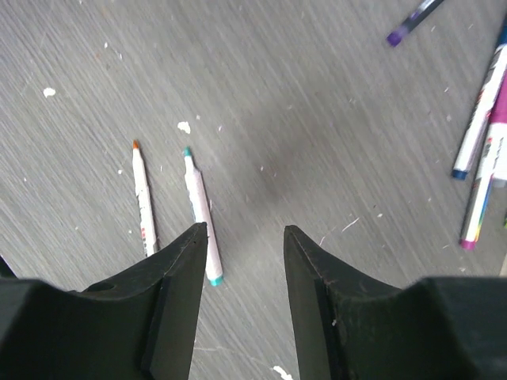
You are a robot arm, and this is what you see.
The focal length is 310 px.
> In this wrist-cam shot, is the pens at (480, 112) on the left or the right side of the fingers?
Right
